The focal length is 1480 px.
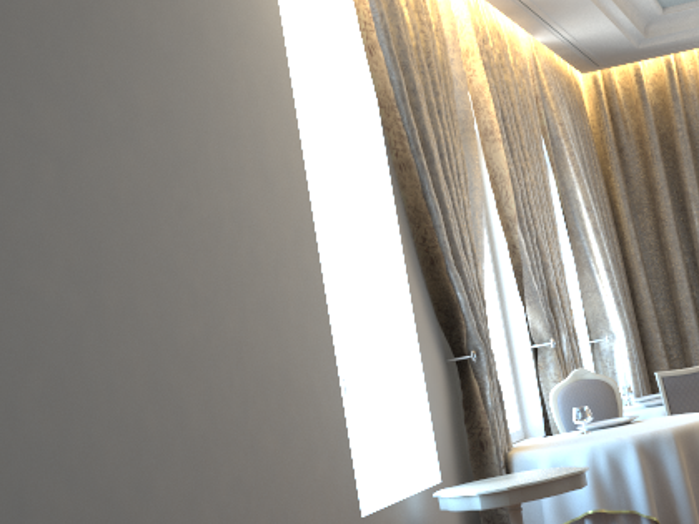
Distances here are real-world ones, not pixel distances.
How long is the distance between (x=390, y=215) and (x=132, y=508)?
376 cm

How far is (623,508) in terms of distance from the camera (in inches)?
333

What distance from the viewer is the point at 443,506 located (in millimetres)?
7849

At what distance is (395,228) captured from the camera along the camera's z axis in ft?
28.3

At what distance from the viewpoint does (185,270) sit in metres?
5.90

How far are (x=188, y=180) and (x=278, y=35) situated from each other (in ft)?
5.02

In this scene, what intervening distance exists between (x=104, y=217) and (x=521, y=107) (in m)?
6.79

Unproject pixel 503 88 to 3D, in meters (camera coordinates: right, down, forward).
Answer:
(1.19, -1.34, 11.30)

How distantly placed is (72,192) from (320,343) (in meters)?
2.20

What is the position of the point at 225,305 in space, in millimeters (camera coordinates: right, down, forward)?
(-506, 175, 6188)

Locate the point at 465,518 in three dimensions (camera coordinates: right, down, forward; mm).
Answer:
(689, 1510, 8814)

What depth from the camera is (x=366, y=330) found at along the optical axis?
28.5 ft

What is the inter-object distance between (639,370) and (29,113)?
9.55m

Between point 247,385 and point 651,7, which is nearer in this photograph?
point 247,385

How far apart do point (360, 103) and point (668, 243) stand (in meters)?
6.42

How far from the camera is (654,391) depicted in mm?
14303

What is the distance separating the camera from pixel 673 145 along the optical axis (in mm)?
14543

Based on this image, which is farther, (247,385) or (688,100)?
(688,100)

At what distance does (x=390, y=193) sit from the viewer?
8.65 metres

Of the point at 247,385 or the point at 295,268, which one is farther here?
the point at 295,268

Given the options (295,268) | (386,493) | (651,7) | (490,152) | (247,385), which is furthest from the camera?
(651,7)

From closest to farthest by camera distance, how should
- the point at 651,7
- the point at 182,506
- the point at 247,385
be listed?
1. the point at 182,506
2. the point at 247,385
3. the point at 651,7

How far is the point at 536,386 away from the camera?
11.2 meters
